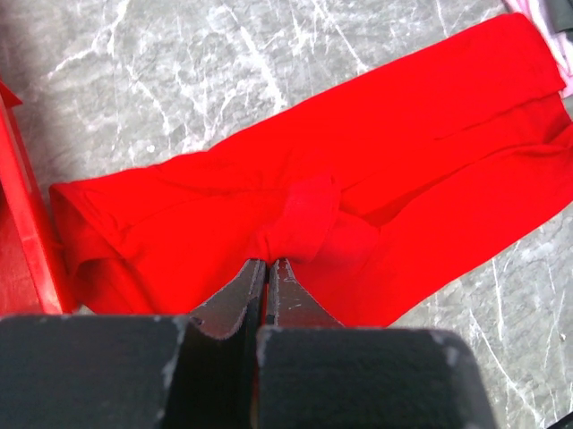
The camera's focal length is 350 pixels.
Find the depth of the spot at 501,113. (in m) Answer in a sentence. The spot at 501,113 is at a depth of 0.431 meters.
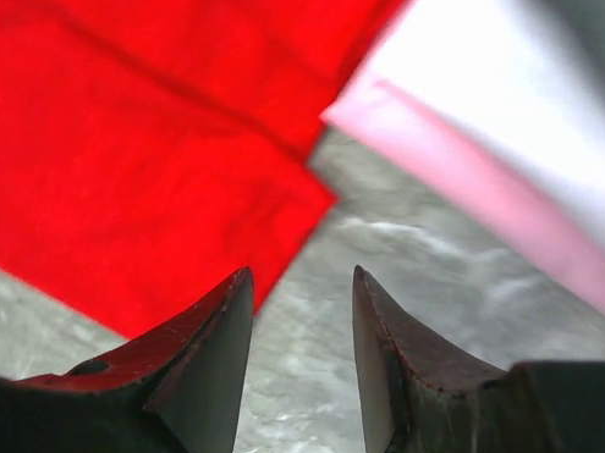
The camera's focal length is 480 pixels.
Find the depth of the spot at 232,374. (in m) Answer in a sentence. The spot at 232,374 is at a depth of 0.116 meters.
